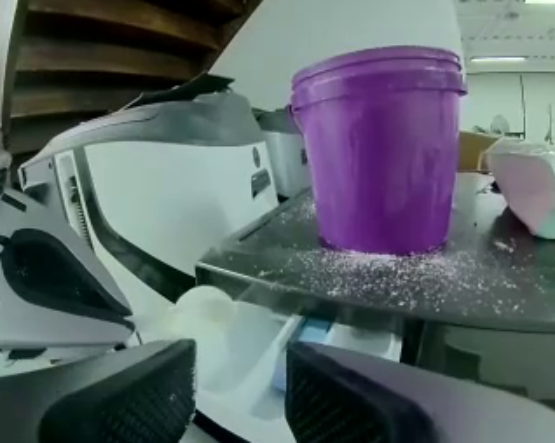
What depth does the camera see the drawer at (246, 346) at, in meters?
0.23 meters.

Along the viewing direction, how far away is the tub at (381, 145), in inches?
8 inches.

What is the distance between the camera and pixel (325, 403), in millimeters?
82 millimeters.

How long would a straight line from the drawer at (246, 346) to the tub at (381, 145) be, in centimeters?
21 centimeters.

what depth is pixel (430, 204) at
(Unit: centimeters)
22 centimeters.

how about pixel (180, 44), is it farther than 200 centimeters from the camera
No.

